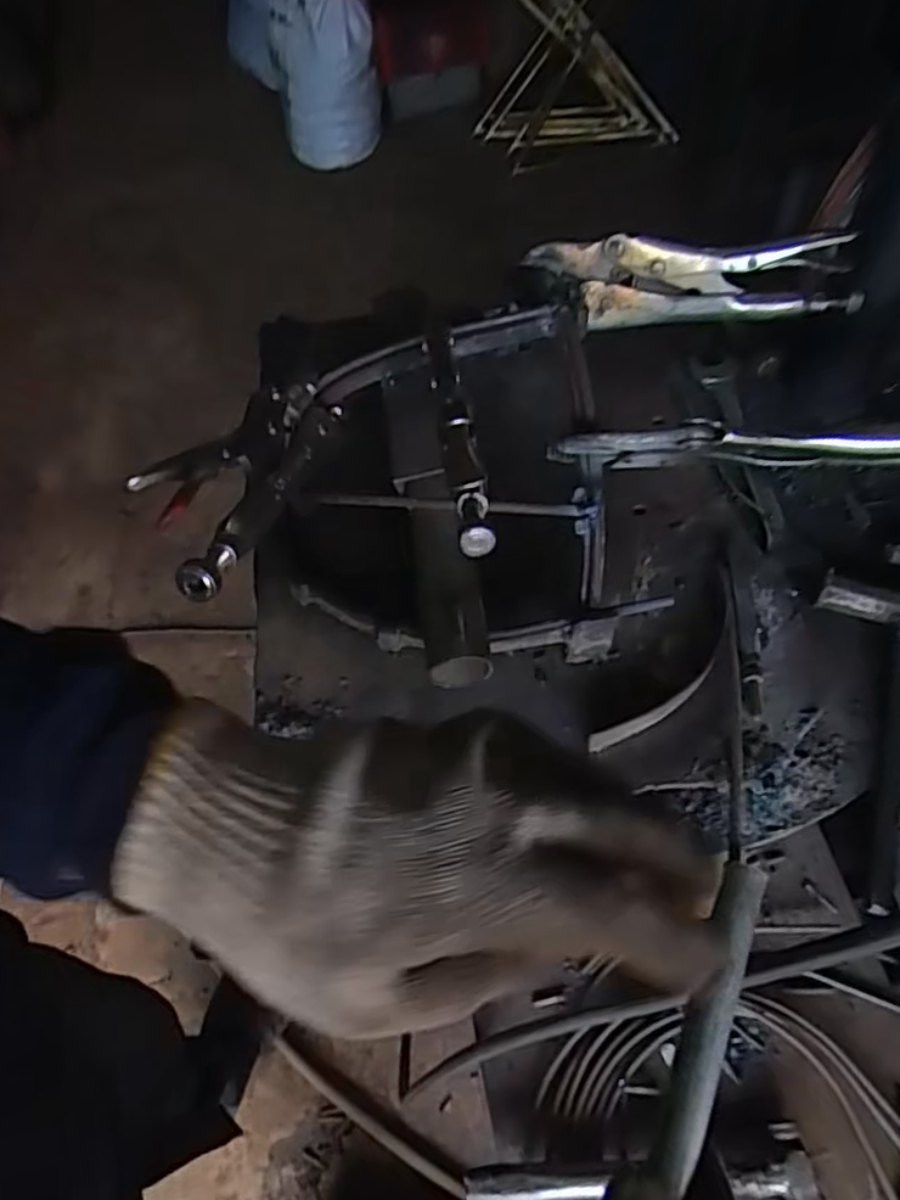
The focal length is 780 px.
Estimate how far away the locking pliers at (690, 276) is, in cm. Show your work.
Edge pixels: (522, 260), (853, 241)
True size parallel to the image plane ≈ 18.1 cm
Size in pixels = sqrt((853 - 522)^2 + (260 - 241)^2) = 332 px
Depth = focal length * true size / size in pixels = 780 * 18.1 / 332 = 42.5 cm
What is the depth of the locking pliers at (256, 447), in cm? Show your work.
Edge pixels: (161, 522), (334, 405)
True size parallel to the image plane ≈ 9.2 cm
Size in pixels = sqrt((334 - 161)^2 + (522 - 405)^2) = 209 px
Depth = focal length * true size / size in pixels = 780 * 9.2 / 209 = 34.3 cm
